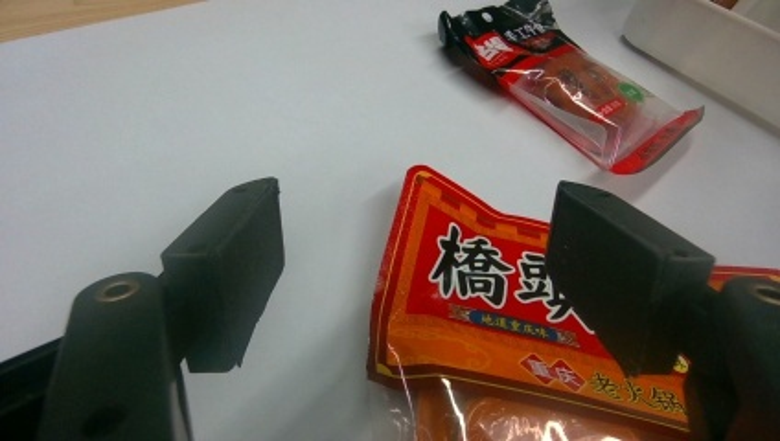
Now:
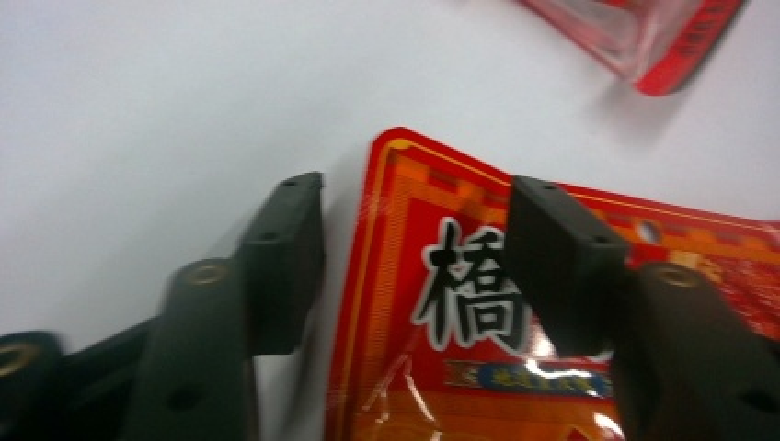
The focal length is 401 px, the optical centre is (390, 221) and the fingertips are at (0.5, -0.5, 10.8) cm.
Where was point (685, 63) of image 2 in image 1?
[643, 163]
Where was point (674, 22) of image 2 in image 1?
[637, 141]
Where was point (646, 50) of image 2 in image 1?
[617, 153]
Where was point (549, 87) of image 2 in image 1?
[552, 168]
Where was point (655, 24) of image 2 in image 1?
[623, 140]
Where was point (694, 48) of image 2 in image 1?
[649, 156]
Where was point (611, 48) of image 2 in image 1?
[595, 151]
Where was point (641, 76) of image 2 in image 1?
[613, 165]
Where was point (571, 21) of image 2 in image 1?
[569, 132]
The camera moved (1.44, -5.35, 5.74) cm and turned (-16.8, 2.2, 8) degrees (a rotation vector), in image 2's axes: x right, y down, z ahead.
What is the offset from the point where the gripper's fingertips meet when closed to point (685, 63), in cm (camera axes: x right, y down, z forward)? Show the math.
In image 1: (643, 163)
Lens distortion: small
Corrected for the turn = (643, 163) rotated by (16.8, -2.2, -8) degrees = (627, -1)
Shift in y = -1 - 63 = -64 px
Pixels from centre = -1 - 221 = -222 px
Depth = (focal length · move down - pixels from centre · move ahead) / shift = (401 · (-5.35) - (-222) · 5.74) / (-64) = (-2145.35 - (-1274.28)) / (-64) = -871.07 / (-64) = 13.6 cm
Right of the camera ≈ 10.2 cm
Down from the camera ≈ -5.4 cm
From the fingertips = (right, down, depth) - fingertips = (10.2, -5.4, 13.6) - (0.5, -0.5, 10.8) = (9.7, -4.9, 2.8) cm
Between the fingers? no
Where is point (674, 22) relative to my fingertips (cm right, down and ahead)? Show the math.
In image 1: (637, 141)
Lens distortion: small
Corrected for the turn = (637, 141) rotated by (16.8, -2.2, -8) degrees = (622, -27)
Shift in x = 622 - 674 = -52 px
Pixels from centre = 622 - 390 = 232 px
Depth = (focal length · move right - pixels from centre · move ahead) / shift = (401 · 1.44 - 232 · 5.74) / (-52) = (577.44 - 1331.68) / (-52) = -754.24 / (-52) = 14.5 cm
Right of the camera ≈ 10.4 cm
Down from the camera ≈ -7.3 cm
From the fingertips = (right, down, depth) - fingertips = (10.4, -7.3, 14.5) - (0.5, -0.5, 10.8) = (9.9, -6.8, 3.7) cm
Between the fingers? no
